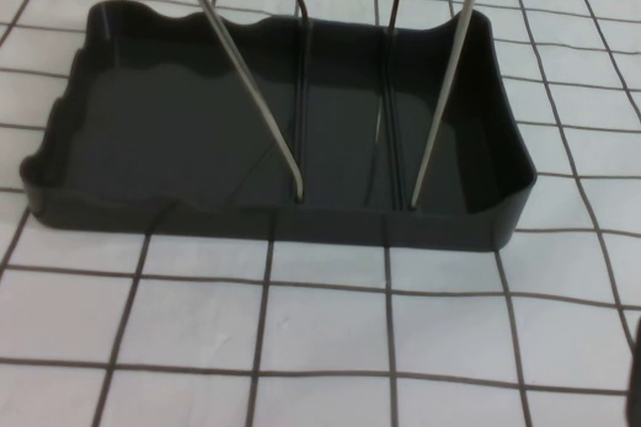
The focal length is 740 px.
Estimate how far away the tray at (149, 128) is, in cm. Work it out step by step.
True size ≈ 21.6 cm
Edges: (50, 112), (520, 132)
Size in pixels = √((520 − 50)² + (132 − 112)²) = 470 px
Distance from the camera = focal length × true size ÷ size in pixels = 740 × 21.6 ÷ 470 = 34.0 cm
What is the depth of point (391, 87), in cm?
40.6
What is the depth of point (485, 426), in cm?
27.4
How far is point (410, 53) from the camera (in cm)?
41.6
